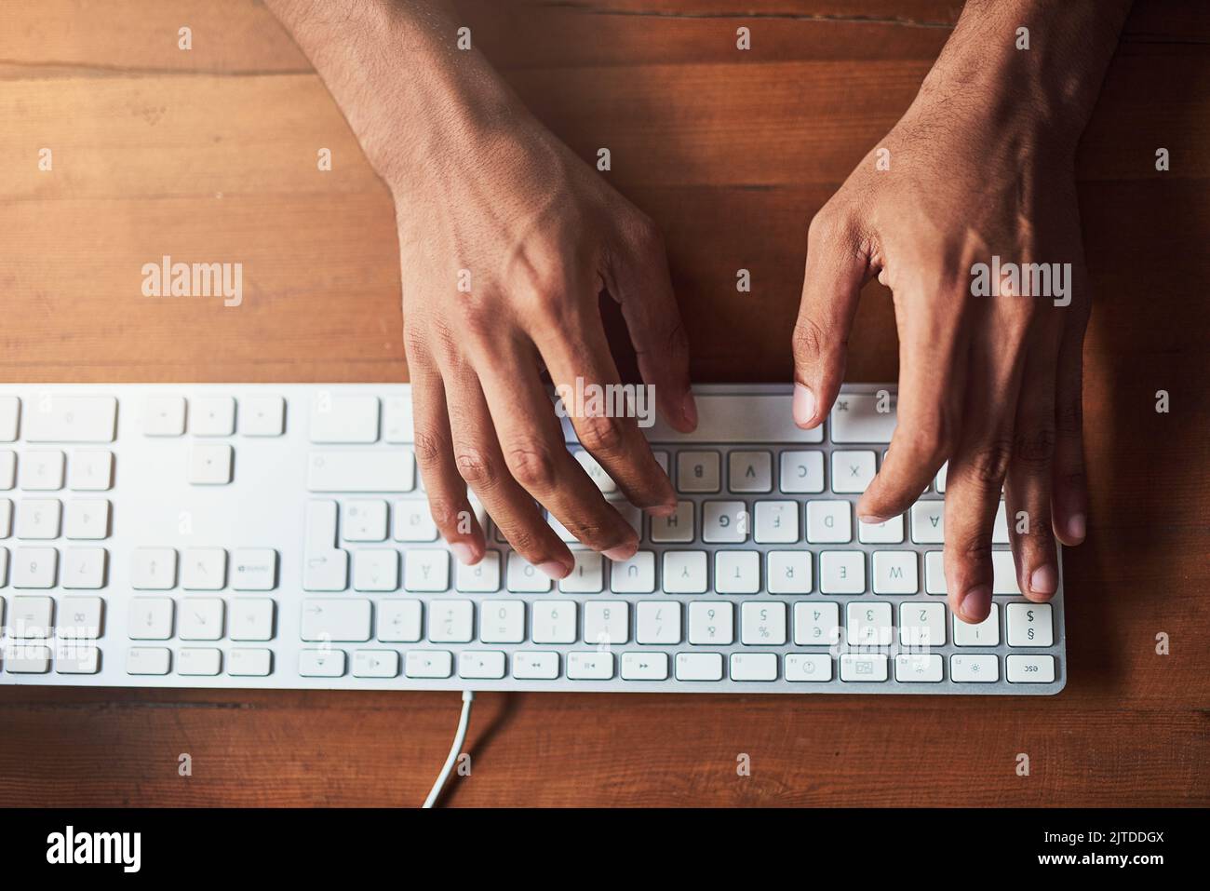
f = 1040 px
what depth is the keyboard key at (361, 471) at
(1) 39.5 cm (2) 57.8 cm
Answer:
(1)
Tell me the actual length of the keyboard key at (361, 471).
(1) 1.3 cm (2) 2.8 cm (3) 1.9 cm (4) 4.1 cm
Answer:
(4)
